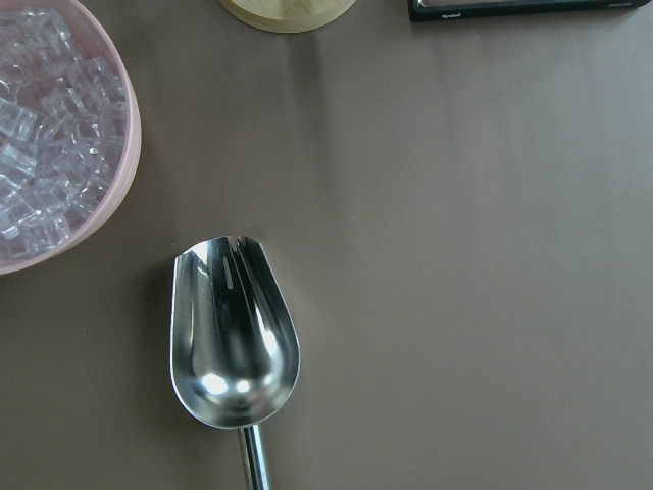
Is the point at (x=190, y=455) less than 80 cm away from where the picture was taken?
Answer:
Yes.
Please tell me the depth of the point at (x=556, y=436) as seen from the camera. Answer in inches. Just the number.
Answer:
15.8
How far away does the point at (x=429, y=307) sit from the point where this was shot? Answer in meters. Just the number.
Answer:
0.401
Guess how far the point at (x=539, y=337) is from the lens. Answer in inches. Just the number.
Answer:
15.9
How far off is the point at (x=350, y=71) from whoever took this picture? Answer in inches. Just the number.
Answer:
15.9
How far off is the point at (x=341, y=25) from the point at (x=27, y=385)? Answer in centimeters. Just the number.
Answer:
40.0
